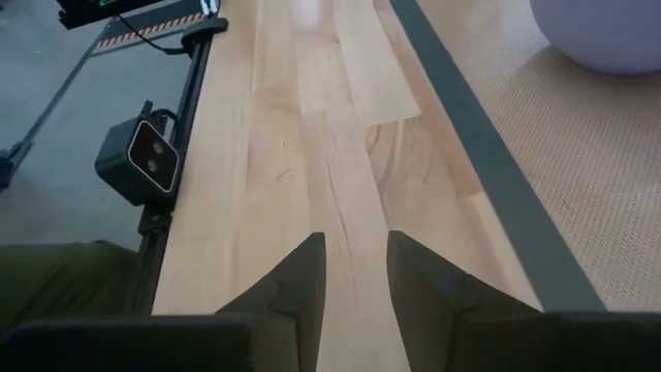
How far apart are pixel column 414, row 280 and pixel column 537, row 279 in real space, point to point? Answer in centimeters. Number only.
11.9
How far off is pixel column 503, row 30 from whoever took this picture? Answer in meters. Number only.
0.291
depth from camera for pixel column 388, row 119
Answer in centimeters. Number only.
25.7
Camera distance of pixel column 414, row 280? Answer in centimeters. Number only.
8.1
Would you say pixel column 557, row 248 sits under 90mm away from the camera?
nope
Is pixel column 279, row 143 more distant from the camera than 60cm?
nope
